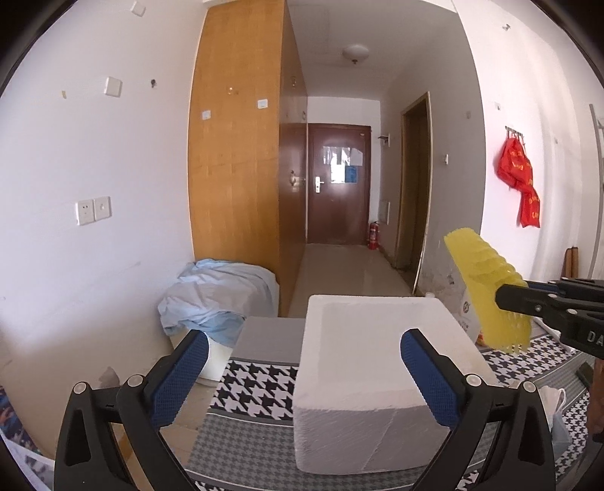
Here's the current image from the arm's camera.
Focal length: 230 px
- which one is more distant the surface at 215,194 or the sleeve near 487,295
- The surface at 215,194
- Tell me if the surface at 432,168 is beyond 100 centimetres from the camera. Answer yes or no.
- Yes
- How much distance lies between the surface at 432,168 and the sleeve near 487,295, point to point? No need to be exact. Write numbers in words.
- Two hundred six centimetres
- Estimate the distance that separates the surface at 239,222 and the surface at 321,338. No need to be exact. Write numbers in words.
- One hundred twenty-two centimetres
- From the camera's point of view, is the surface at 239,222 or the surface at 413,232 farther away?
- The surface at 413,232
